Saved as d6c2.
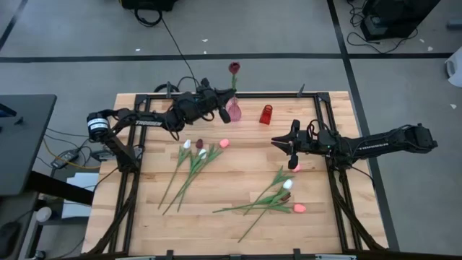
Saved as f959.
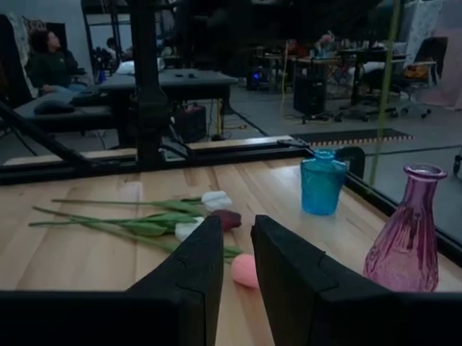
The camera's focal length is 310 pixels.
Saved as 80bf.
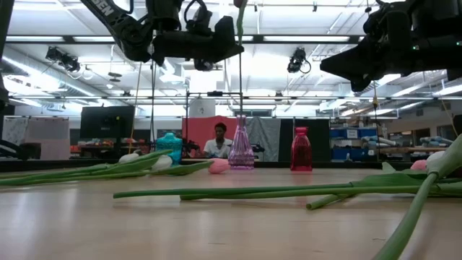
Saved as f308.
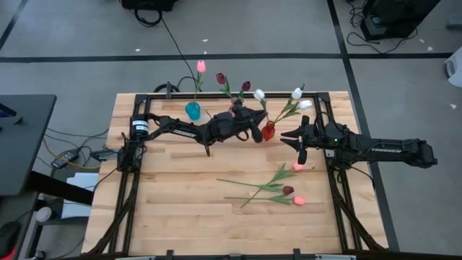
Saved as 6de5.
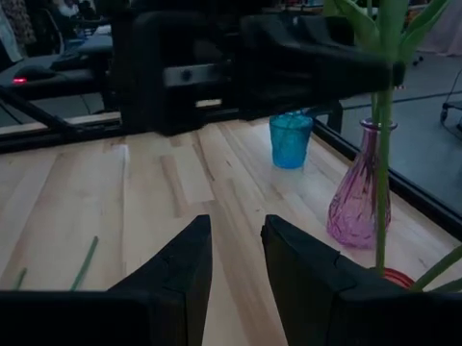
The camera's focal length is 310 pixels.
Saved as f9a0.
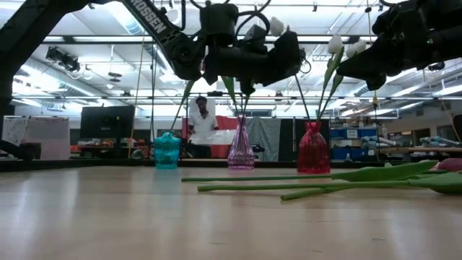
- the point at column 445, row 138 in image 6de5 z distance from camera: 245 centimetres
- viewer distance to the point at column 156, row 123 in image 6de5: 16 centimetres
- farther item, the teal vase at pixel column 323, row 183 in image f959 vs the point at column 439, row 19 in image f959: the point at column 439, row 19 in image f959
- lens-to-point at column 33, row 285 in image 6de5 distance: 33 centimetres
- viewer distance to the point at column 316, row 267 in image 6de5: 7 centimetres
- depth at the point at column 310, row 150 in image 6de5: 58 centimetres
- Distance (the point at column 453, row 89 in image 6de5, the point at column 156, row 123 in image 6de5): 409 centimetres
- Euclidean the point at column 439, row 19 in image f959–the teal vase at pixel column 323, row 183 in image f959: 514 centimetres
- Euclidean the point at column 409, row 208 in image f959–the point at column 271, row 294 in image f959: 28 centimetres
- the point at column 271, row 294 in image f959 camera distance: 8 centimetres
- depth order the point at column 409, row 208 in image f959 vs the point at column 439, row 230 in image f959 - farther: the point at column 439, row 230 in image f959
